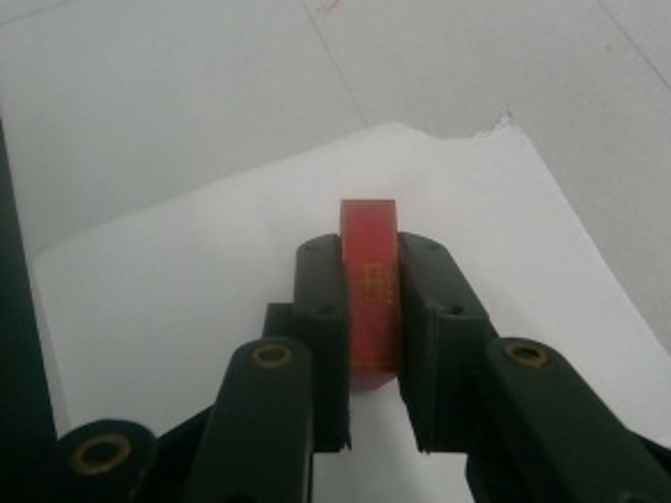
What's the camera's distance to the point at (421, 299)? Round it.
Close to 8cm.
How far away does the point at (210, 83) sit from the point where this was shot? Round it.
16cm, roughly.
What is the direct line distance between the point at (495, 10) and the point at (210, 83)? Round it.
Somewhere around 10cm.
Please determine how far apart the point at (338, 122) and the point at (421, 299) are. Round it.
9cm
Say the depth of the point at (417, 412). Round it.
I'd estimate 8cm.
Of the point at (662, 451) and the point at (338, 122), which one is farther from the camera?
The farther one is the point at (338, 122).
how far away is the point at (173, 118) from the camera in this shot
Round it.
Somewhere near 15cm.
